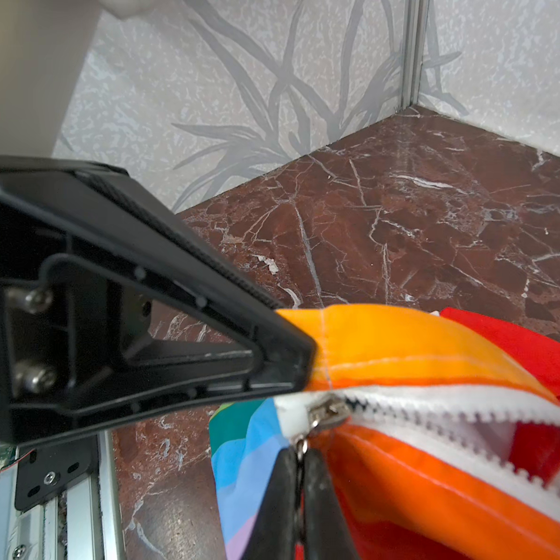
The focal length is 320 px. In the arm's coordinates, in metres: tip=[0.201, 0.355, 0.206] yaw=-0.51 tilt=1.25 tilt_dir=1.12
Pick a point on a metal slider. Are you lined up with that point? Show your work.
Metal slider: at (327, 412)
Going straight down, the gripper lands at: (338, 551)
Offset right in the picture ≈ 0.013 m (measured in the arm's xy plane; from this camera angle, the point appears left of the landing spot)
Offset up in the picture ≈ 0.007 m
Picture right, in the arm's axes = (cos(yaw), sin(yaw)) = (cos(-0.51), sin(-0.51)) = (0.873, -0.488)
Picture up, in the arm's axes = (-sin(yaw), cos(yaw)) = (0.488, 0.873)
Move = offset right · picture right + offset up · picture up = 0.013 · (0.873, -0.488) + 0.007 · (0.488, 0.873) = (0.015, 0.000) m
New position = tip + move = (0.201, 0.355) + (0.015, 0.000) = (0.216, 0.355) m
Length of the move = √(0.015² + 0.000²) = 0.015 m
Lined up (within 0.02 m)? 0.015 < 0.02, so yes
